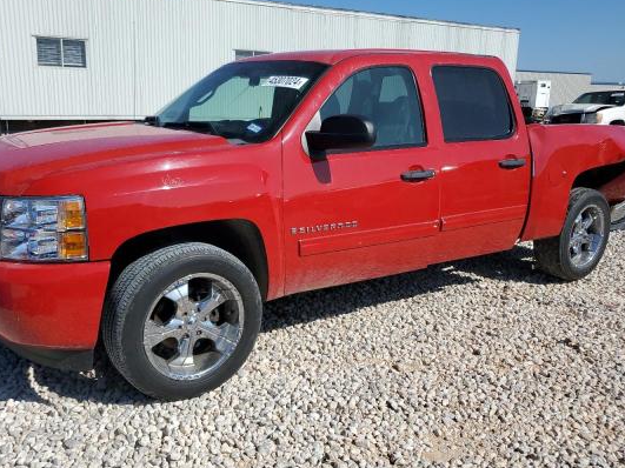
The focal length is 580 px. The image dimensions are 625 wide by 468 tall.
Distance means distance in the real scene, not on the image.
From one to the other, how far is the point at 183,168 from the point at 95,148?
49 cm

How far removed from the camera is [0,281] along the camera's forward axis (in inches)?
103

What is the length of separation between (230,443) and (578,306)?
326 centimetres

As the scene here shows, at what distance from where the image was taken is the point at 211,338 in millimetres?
3162

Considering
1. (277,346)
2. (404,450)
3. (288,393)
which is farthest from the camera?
(277,346)

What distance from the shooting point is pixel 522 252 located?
6426 millimetres

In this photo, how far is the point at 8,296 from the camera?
8.57 feet

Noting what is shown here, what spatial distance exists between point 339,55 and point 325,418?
2.22m

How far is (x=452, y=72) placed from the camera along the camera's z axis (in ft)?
14.0

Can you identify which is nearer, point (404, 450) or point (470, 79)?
point (404, 450)

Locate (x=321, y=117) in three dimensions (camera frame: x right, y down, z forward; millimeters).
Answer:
(55, -694, 3485)

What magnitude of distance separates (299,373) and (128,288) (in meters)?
1.21

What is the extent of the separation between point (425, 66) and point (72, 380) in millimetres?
3037

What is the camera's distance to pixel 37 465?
2.59 meters

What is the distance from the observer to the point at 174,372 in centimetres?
309

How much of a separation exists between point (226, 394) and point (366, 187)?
4.84 feet

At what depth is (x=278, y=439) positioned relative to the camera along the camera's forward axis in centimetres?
284

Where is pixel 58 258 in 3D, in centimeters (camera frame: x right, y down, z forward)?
(-118, 11, 267)

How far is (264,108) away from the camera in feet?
11.9

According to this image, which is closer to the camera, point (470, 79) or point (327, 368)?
point (327, 368)

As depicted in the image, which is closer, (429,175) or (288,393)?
(288,393)

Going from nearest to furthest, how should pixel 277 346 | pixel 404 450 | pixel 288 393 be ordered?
1. pixel 404 450
2. pixel 288 393
3. pixel 277 346

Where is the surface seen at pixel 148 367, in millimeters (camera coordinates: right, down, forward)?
(-829, 677, 2929)
